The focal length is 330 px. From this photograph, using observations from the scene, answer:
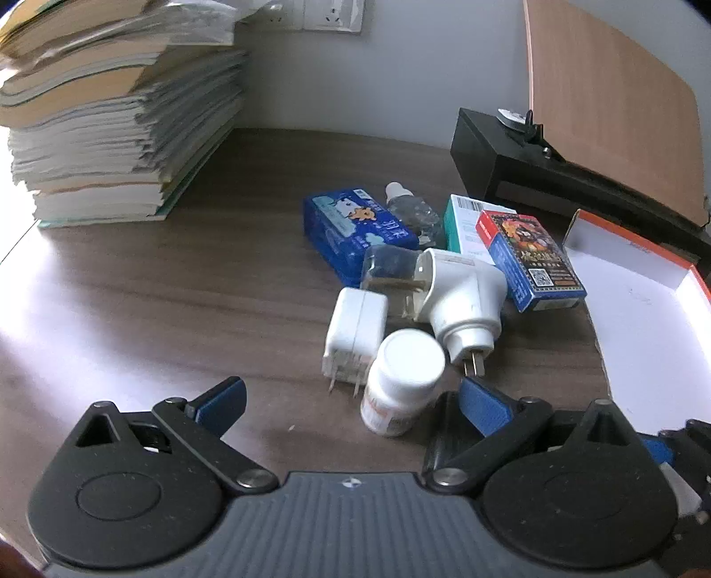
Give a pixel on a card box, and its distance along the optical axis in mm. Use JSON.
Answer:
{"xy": [531, 260], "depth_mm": 215}

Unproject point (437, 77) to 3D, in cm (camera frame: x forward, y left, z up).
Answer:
(40.8, -12.4, 34.4)

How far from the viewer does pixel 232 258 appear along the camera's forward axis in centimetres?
26.0

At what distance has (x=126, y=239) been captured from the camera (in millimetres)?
266

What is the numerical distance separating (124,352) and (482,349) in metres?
0.236

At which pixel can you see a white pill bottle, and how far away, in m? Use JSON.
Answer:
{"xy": [402, 383], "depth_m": 0.135}

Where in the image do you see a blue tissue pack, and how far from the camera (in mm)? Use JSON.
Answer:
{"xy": [356, 227], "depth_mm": 244}

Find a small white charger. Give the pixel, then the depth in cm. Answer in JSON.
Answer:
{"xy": [356, 331], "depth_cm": 17.0}

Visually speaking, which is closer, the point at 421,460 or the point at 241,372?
the point at 421,460

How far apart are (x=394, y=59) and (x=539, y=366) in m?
0.456

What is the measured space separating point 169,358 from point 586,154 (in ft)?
1.495

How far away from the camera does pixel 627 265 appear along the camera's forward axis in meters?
0.312

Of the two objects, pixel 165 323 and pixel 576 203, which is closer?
pixel 165 323

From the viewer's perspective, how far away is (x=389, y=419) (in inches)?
6.13

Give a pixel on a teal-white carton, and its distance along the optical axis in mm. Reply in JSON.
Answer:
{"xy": [467, 225], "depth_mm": 268}

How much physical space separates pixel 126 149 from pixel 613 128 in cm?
55.6

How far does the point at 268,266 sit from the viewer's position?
0.842 ft

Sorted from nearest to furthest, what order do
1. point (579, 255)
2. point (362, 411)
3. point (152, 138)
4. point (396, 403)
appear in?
point (396, 403) → point (362, 411) → point (152, 138) → point (579, 255)

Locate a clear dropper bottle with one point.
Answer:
[411, 211]

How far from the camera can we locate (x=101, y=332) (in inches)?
7.68

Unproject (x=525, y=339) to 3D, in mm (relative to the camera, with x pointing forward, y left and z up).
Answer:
(230, -130, -28)

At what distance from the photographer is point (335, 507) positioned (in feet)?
0.172

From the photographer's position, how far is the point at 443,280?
0.191 m
